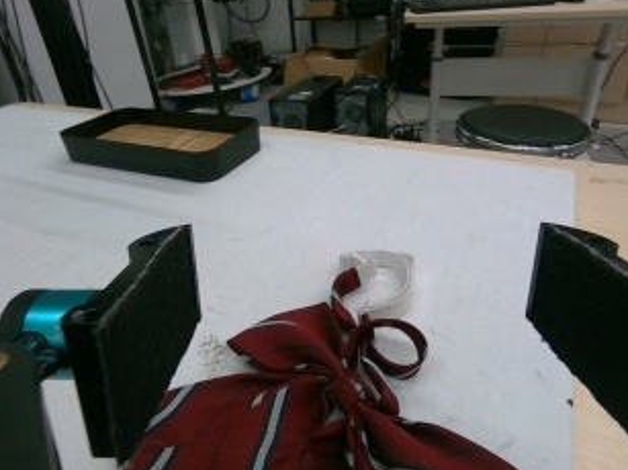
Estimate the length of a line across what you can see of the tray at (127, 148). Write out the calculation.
Real span ~ 20.2 cm
Edge pixels: (62, 136), (255, 152)
Span in pixels = sqrt((255 - 62)**2 + (152 - 136)**2) = 194 px
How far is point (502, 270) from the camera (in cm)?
26.4
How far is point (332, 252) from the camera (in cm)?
29.1
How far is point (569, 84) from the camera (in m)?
1.712
